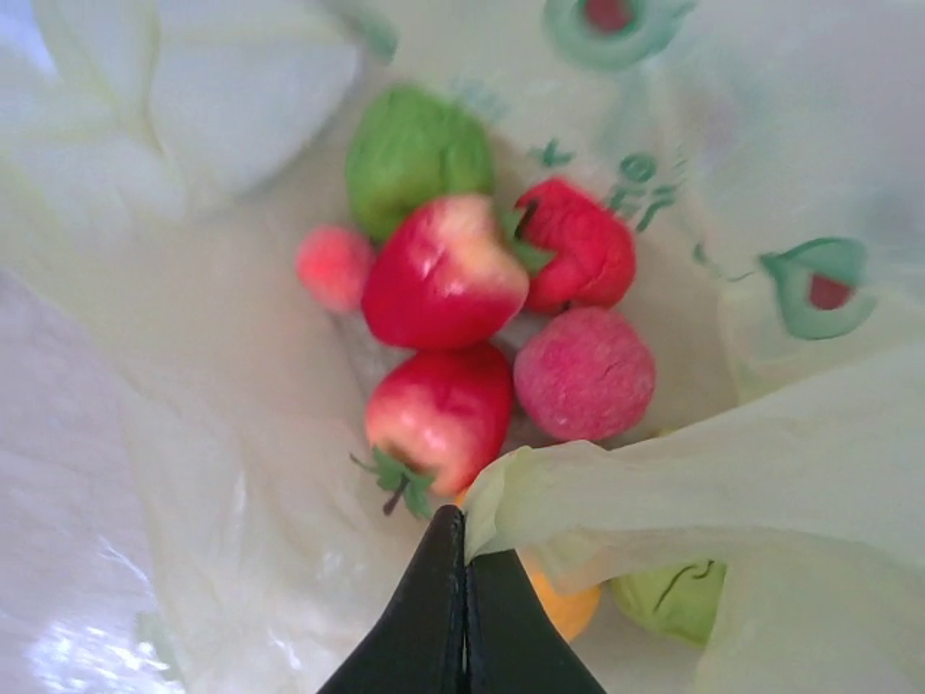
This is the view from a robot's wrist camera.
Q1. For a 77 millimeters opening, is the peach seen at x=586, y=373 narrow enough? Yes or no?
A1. Yes

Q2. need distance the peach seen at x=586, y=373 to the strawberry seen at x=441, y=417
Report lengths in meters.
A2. 0.061 meters

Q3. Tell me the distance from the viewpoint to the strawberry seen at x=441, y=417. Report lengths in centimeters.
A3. 23.1 centimeters

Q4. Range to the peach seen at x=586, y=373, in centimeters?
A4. 22.9 centimeters

